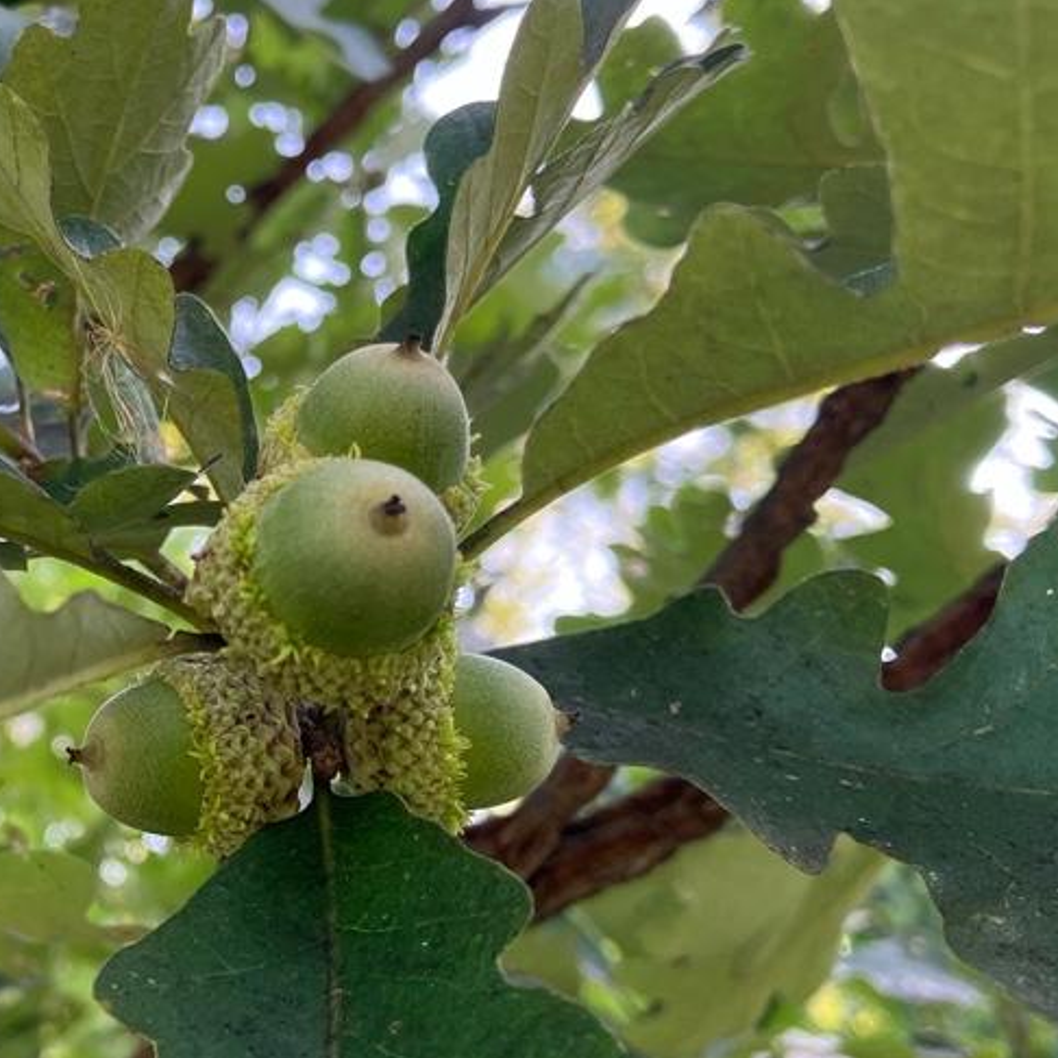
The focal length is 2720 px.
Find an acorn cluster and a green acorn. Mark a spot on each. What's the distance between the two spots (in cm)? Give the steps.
Acorn cluster: pixel (329, 630), depth ≈ 25.5 cm
Green acorn: pixel (194, 754), depth ≈ 27.2 cm
Offset across the image ≈ 1.8 cm
Depth offset = 27.2 - 25.5 = 1.7 cm
Total distance = sqrt(offset across the image^2 + depth offset^2) = sqrt(1.8^2 + 1.7^2) = 2.5 cm
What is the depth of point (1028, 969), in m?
0.259
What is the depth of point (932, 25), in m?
0.227
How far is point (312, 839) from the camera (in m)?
0.273
